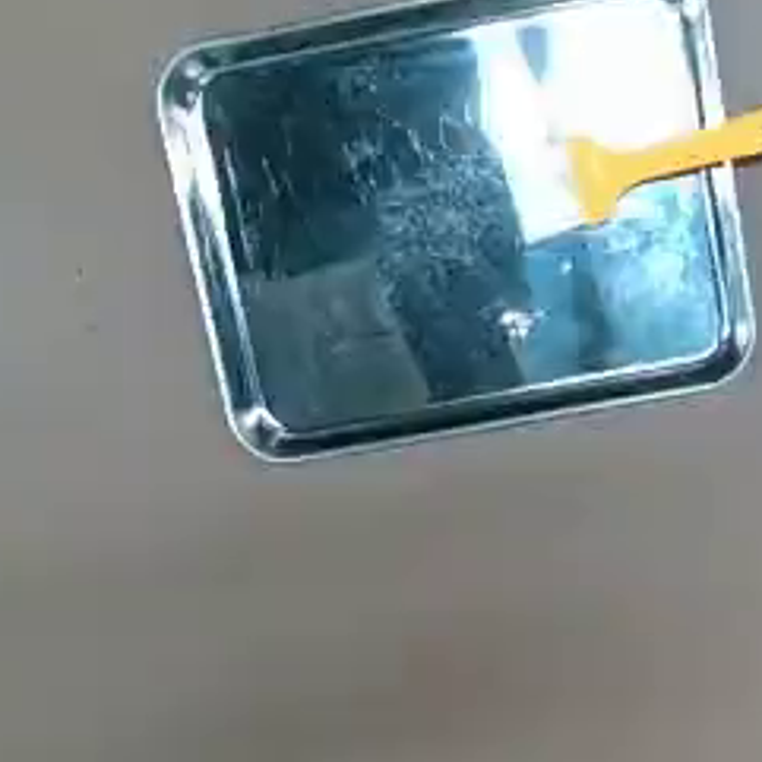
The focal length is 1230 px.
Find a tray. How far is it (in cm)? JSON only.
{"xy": [403, 279], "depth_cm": 61.4}
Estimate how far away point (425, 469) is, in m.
0.632
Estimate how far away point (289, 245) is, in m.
0.612
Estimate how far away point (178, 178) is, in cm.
59.3
